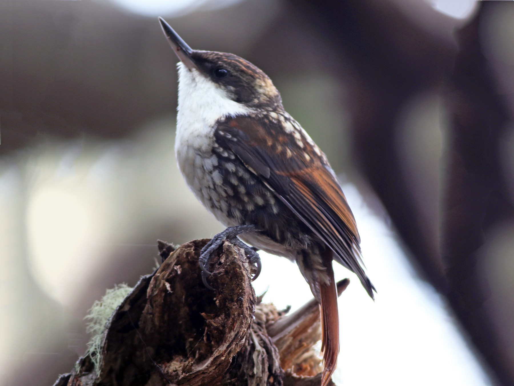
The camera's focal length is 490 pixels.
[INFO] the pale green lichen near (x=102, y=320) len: 3 cm
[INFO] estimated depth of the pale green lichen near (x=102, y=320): 15 cm
